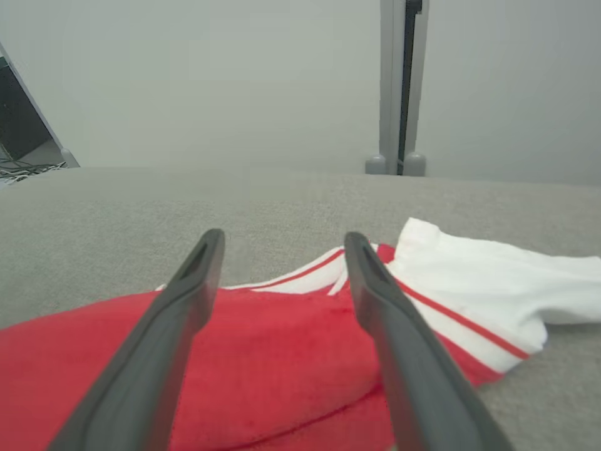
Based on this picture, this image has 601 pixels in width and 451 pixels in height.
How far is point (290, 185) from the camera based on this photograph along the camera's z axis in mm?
325

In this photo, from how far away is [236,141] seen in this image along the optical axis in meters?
0.686

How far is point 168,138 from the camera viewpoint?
2.466ft

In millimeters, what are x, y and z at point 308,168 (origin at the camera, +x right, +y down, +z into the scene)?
(17, -124, 662)

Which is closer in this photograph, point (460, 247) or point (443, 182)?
point (460, 247)

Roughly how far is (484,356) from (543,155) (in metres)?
0.531

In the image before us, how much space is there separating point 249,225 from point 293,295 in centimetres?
10.3

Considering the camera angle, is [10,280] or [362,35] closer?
[10,280]

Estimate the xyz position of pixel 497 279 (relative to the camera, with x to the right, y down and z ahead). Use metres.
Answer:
(0.104, 0.028, 0.166)

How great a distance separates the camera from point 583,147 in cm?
48.3

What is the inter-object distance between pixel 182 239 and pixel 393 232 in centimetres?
17.6

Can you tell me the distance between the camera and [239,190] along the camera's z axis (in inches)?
12.88

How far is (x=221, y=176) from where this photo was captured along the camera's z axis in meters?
0.363

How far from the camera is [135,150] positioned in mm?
824

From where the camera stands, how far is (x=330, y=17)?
483 mm

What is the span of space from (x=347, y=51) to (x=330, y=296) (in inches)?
18.41

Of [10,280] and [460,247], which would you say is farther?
[10,280]

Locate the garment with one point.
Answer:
(277, 351)
